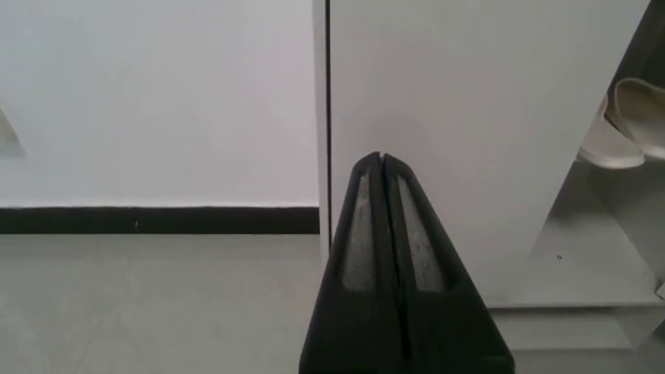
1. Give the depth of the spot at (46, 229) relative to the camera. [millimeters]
838 millimeters
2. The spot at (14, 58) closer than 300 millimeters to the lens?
no
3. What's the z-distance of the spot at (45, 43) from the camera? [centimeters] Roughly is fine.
61 centimeters
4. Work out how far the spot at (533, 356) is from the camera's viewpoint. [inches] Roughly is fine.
26 inches
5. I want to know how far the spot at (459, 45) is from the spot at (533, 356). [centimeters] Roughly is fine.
57 centimeters
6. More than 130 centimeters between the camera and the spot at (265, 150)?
no
